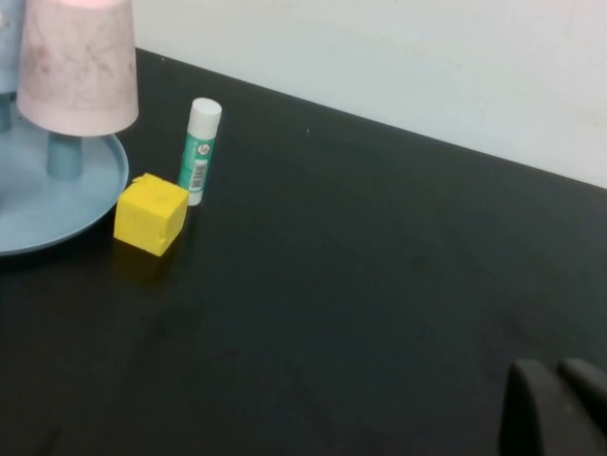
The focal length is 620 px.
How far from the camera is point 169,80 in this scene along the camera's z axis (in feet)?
1.677

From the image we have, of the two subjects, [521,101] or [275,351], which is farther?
[521,101]

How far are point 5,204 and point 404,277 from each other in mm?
250

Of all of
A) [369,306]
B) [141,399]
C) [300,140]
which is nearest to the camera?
[141,399]

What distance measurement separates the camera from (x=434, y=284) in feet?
1.388

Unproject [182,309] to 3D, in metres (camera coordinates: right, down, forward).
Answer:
(-0.067, 0.045, 0.345)

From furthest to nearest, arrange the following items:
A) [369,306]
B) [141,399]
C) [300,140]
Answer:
[300,140] → [369,306] → [141,399]

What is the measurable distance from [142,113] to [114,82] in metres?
0.125

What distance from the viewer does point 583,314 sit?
0.448 meters

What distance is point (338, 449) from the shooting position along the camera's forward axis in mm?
312

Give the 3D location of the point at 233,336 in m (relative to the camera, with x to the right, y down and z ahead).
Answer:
(-0.039, 0.060, 0.342)

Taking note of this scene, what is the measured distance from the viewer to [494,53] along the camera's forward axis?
52.2cm

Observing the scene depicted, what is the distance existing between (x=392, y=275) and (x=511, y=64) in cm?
23.1

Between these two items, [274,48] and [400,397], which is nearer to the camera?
[400,397]

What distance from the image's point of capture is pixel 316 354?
350mm

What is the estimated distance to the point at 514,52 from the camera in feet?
1.707

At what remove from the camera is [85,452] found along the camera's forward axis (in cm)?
27.4

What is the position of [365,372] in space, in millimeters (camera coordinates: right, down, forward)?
(35, 82, 352)

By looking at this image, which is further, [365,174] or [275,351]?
[365,174]

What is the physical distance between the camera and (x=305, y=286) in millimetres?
386

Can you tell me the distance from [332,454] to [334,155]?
25.8 cm

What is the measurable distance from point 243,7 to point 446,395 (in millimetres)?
344

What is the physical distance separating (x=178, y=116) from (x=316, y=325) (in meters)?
0.209
